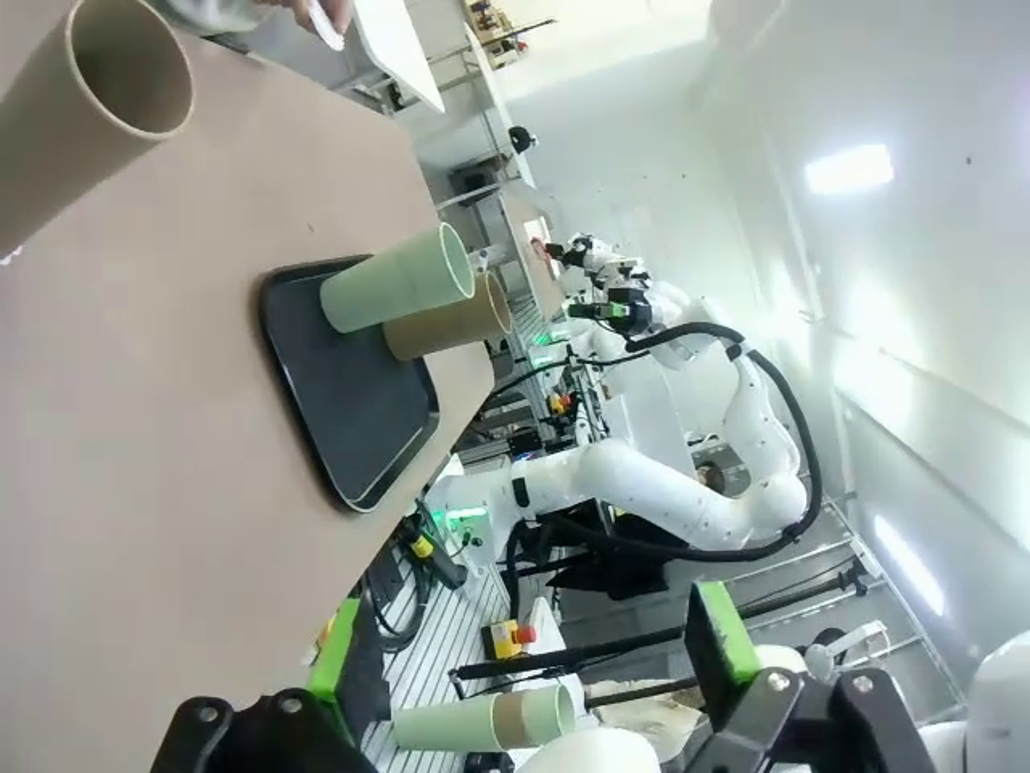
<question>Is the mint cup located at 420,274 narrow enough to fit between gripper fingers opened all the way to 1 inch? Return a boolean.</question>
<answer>false</answer>
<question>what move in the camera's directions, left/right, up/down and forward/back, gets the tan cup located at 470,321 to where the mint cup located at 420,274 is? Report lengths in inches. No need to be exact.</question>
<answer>left 2 inches, up 1 inch, back 5 inches</answer>
